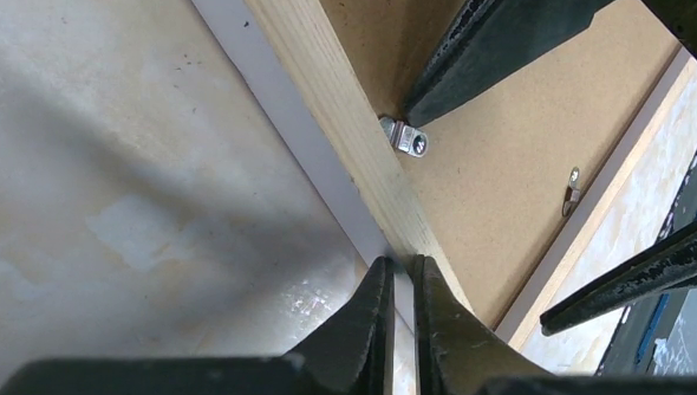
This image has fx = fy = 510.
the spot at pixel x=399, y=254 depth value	14 cm
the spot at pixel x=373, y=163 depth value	13 cm
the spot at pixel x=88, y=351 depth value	11 cm
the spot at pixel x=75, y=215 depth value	11 cm
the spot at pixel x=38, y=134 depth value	10 cm
